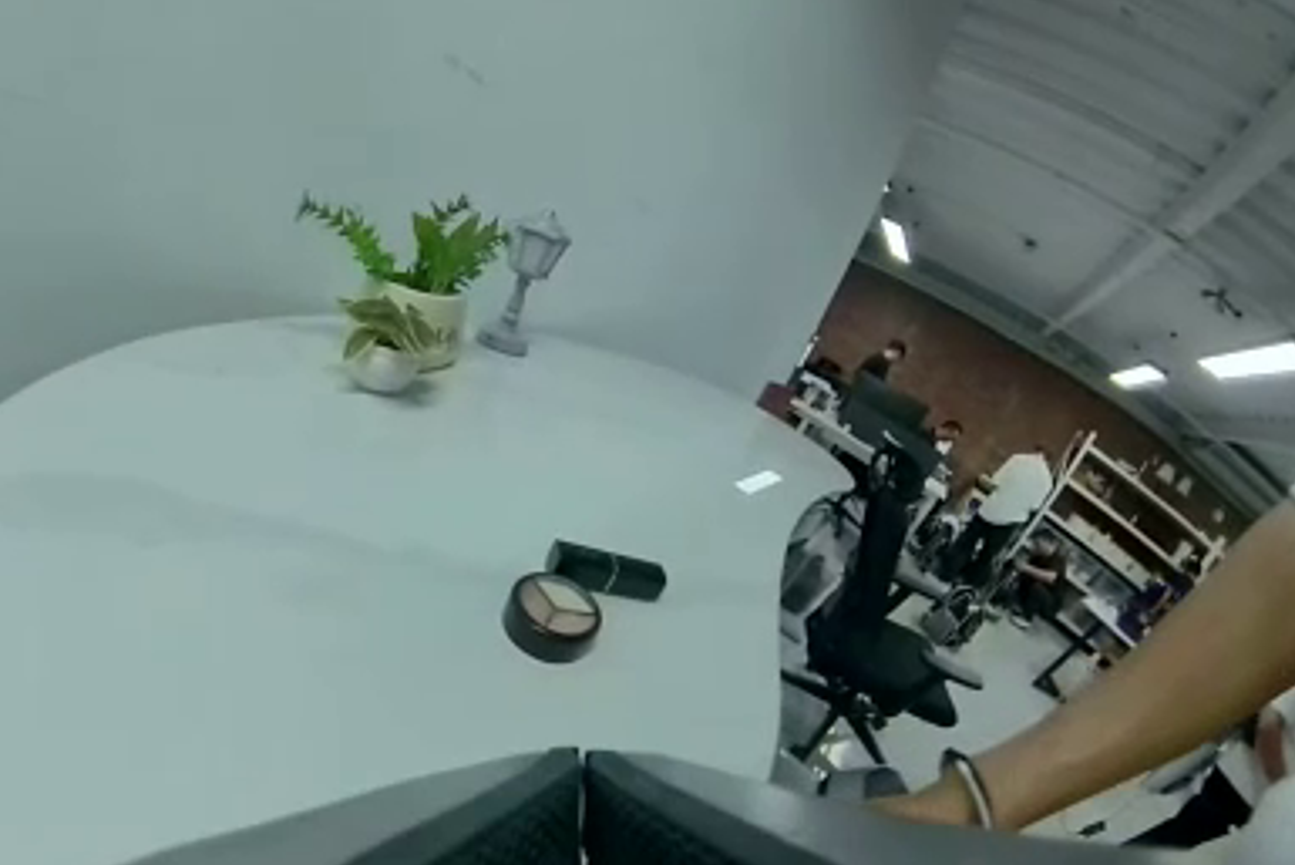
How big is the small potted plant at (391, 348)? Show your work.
True span ≈ 7.8 cm
Edge pixels: (388, 296), (394, 391)
Apparent span = sqrt((394 - 388)^2 + (391 - 296)^2) = 95 px
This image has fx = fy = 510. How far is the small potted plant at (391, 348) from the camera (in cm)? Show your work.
Distance from the camera = focal length * true span / apparent span = 510 * 7.8 / 95 = 41.9 cm
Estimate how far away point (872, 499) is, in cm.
159.2
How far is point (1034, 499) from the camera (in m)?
3.333
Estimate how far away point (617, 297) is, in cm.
95.4
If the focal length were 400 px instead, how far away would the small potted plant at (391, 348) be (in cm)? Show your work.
Distance from the camera = focal length * true span / apparent span = 400 * 7.8 / 95 = 32.8 cm
